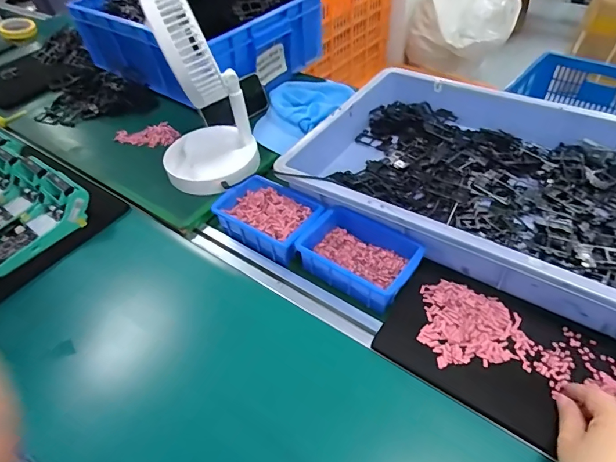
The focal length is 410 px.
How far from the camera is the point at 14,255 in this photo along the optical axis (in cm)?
57.6

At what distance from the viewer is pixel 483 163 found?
25.40 inches

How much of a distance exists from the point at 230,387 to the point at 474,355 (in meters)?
0.415

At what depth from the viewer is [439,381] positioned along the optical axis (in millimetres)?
435

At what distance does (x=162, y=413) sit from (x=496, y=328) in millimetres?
509

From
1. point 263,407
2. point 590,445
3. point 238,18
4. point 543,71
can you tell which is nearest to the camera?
point 590,445

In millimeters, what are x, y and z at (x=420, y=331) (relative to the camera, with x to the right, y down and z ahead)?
(130, 116, 475)

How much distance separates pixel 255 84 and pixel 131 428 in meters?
0.630

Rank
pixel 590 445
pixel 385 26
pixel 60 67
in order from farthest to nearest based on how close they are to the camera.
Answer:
pixel 385 26, pixel 60 67, pixel 590 445

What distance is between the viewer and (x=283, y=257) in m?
0.570

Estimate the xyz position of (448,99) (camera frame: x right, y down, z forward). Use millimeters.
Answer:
(257, -240, 745)

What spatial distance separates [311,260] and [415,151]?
0.922ft

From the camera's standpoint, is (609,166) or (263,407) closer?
(609,166)

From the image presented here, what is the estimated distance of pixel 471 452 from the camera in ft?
2.294

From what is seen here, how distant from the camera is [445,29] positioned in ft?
4.335

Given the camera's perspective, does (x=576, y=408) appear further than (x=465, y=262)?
No

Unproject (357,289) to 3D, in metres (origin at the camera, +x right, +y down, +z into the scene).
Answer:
(0.063, 0.074, 0.513)

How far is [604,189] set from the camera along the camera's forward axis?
1.909ft

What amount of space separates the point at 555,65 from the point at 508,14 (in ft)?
1.411

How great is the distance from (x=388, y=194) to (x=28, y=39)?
1.156m

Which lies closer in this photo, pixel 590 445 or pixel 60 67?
pixel 590 445

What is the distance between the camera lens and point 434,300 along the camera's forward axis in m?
0.504

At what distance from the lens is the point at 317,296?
0.559m
